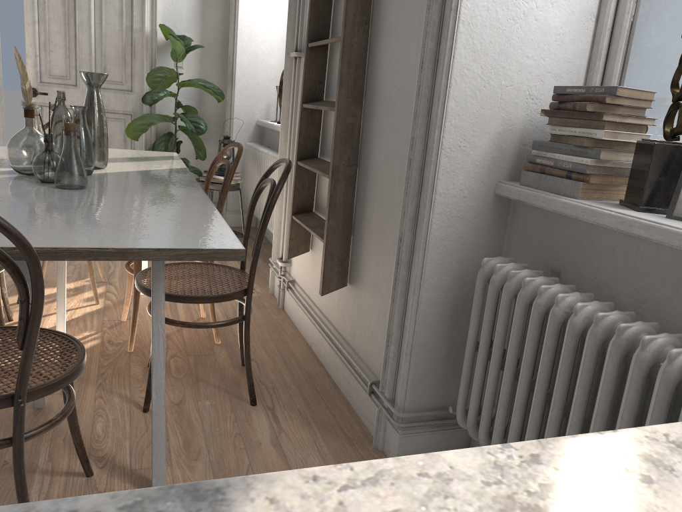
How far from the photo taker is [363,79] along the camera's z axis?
2.21 meters

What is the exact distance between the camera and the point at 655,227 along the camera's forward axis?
4.10 ft

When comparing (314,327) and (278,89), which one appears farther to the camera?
(278,89)

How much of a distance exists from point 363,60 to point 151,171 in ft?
3.39

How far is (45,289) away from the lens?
3.26m

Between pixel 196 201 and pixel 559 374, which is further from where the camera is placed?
pixel 196 201

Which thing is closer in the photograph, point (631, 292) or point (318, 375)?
point (631, 292)

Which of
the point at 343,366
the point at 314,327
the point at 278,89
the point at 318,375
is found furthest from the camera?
the point at 278,89

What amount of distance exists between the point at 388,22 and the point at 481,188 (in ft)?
2.32

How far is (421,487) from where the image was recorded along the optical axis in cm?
30

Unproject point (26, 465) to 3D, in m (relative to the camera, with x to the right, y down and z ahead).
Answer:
(-0.94, 0.61, 1.78)

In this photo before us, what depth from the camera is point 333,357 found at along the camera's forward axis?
2.52 meters

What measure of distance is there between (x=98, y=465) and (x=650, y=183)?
5.65 ft

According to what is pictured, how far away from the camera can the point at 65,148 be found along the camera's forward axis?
6.29 feet

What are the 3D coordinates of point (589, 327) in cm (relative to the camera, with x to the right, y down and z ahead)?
(56, 15, 132)

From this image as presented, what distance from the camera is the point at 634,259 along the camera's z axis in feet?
4.55

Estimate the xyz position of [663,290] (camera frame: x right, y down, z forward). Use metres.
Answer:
(0.72, 0.06, 1.31)

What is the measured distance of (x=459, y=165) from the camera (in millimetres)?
1731

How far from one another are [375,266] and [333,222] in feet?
0.92

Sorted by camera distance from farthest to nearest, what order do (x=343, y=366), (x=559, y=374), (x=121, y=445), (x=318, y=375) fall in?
(x=318, y=375)
(x=343, y=366)
(x=121, y=445)
(x=559, y=374)

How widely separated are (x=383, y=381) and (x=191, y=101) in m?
4.00

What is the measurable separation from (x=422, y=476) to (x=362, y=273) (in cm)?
196

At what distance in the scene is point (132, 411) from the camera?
2.12 meters
